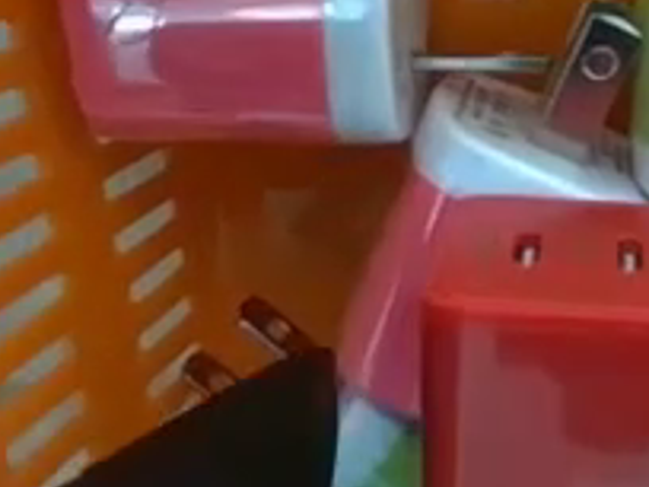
In this image, the depth of the point at (637, 383) is roughly three inches.
Comparing the point at (176, 167) with the point at (268, 434), the nearer to the camera is the point at (268, 434).
The camera depth at the point at (93, 138) is five inches.
Of the point at (478, 463) and the point at (74, 170), the more distant from the viewpoint is the point at (74, 170).
Seen from the camera, the point at (548, 214) lies at a depth of four inches.
Measured in 3D, the distance from the point at (93, 138) to the point at (548, 214) is two inches.
